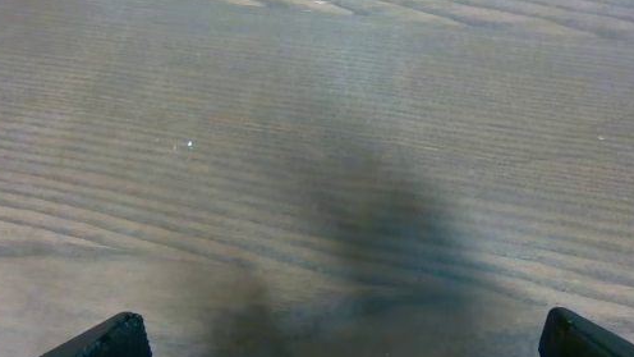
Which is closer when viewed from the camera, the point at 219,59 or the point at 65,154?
the point at 65,154

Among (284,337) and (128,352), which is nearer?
(128,352)

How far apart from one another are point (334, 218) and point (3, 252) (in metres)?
0.158

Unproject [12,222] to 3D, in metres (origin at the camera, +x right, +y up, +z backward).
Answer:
(-0.150, -0.021, -0.208)

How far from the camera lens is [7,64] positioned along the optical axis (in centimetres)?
26.4

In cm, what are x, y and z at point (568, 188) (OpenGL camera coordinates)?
(12.9, -0.5, -20.7)

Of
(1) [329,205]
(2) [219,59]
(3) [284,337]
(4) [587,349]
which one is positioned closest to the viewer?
(4) [587,349]

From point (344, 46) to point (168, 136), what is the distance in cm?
12.0

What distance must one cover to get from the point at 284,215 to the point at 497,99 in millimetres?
142

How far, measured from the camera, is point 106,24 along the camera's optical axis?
28.0cm

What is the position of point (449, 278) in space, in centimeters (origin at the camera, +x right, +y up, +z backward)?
(6.1, -4.6, -18.6)

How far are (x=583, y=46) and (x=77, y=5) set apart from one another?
0.339 meters

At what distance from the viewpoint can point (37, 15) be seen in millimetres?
287

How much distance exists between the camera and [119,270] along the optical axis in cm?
19.4

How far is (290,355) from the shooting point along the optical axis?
17.2cm

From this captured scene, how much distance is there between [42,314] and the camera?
0.185 meters

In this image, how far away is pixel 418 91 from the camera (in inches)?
9.58

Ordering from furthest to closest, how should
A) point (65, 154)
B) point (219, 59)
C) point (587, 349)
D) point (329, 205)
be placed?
point (219, 59) → point (65, 154) → point (329, 205) → point (587, 349)

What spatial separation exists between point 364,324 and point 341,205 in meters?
0.058

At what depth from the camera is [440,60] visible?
25.6 centimetres

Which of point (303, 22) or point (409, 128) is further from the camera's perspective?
point (303, 22)

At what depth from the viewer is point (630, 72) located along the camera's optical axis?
246 mm

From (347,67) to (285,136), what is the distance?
0.063 metres
